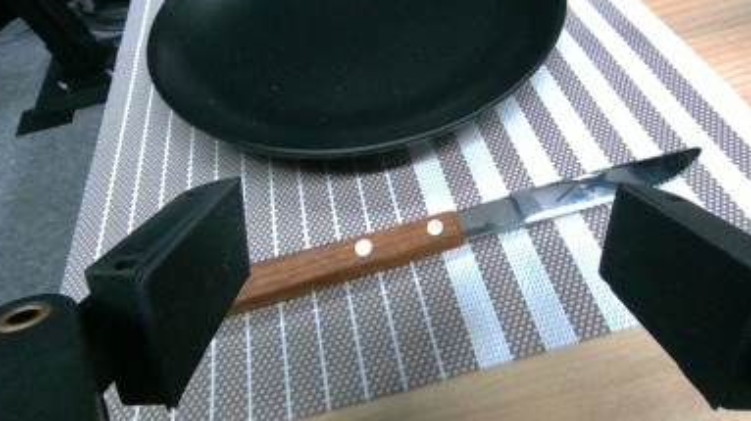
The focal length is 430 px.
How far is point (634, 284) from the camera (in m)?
0.09
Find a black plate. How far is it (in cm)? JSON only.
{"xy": [330, 55], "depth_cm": 23.4}
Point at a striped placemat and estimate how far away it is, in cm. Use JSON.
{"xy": [624, 100], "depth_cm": 19.6}
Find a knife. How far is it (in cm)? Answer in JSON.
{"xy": [289, 275], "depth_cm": 15.2}
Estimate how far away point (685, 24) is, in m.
0.22
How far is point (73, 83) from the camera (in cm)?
121.0
